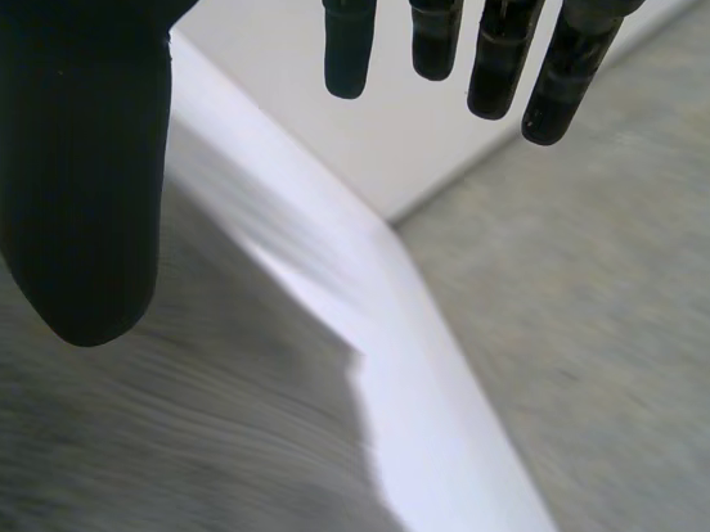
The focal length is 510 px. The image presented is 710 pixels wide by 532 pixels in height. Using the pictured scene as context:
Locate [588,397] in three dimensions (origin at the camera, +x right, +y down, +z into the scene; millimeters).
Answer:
(261, 148, 580)

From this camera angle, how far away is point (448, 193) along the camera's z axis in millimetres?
821

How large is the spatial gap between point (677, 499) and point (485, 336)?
26.1 cm

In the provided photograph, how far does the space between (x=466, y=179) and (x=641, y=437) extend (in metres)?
0.44

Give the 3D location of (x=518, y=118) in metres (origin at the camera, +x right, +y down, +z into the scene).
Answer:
(0.248, -0.223, 0.768)

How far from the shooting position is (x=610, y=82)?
0.74 meters

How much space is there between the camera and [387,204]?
809mm

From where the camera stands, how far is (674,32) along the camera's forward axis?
715 mm

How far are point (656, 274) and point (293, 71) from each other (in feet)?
1.60

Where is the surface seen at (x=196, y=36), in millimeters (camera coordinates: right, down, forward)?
(-175, -253, 542)

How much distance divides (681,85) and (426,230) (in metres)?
0.39

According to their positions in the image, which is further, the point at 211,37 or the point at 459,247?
the point at 459,247

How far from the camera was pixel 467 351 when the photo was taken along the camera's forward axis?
684 mm

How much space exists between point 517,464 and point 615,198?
0.36 m

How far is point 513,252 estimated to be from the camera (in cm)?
71.1

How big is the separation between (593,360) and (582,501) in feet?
0.50

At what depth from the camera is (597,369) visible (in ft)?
1.93

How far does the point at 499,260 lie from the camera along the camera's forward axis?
28.30 inches

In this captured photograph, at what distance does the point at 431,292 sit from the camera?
0.76 meters
